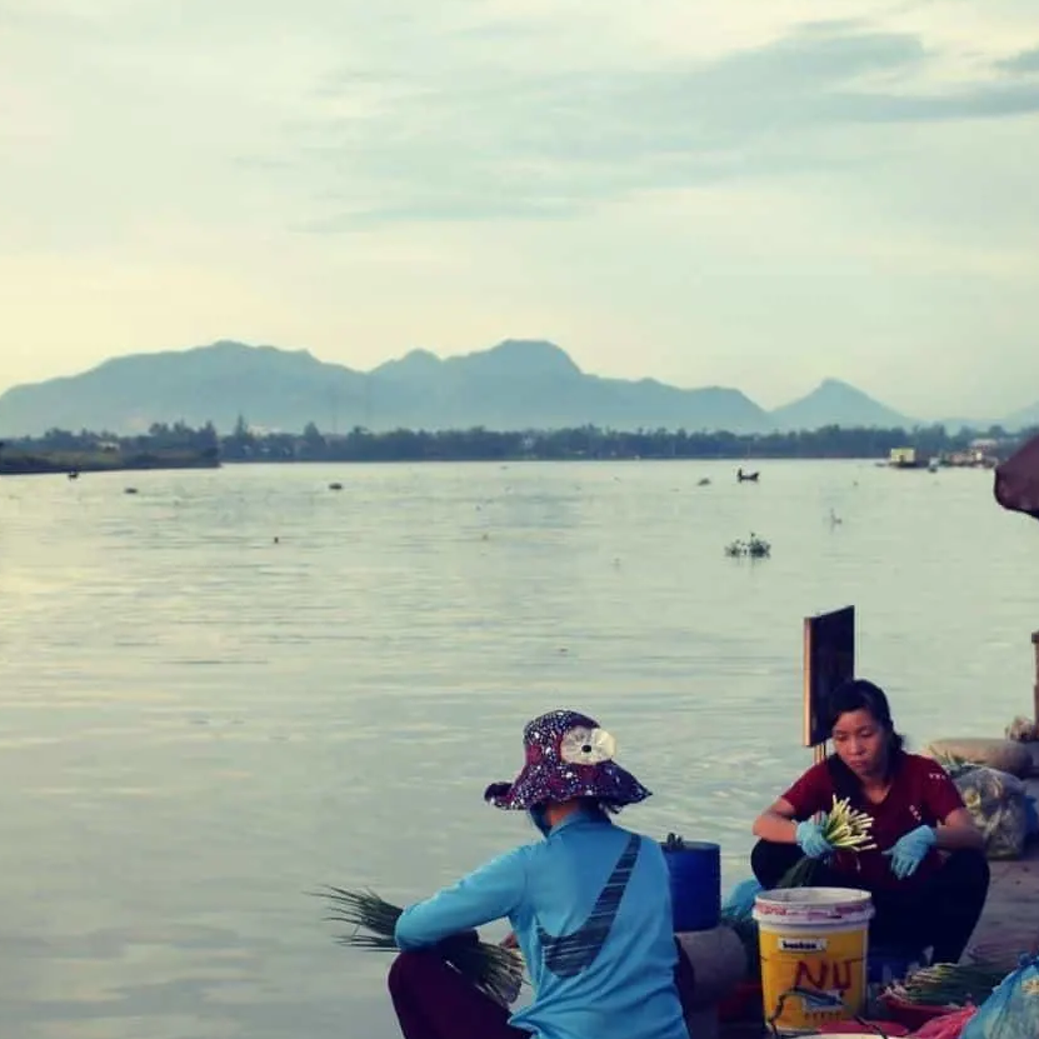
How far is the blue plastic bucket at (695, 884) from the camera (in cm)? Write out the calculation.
Edge pixels: (689, 840), (692, 932)
True size ≈ 32.7 cm
Size in the image = sqrt((692 - 689)^2 + (932 - 840)^2) = 92 px
Focal length ≈ 2330 px
Distance from the camera = focal length * true size / size in the image = 2330 * 32.7 / 92 = 828.2 cm
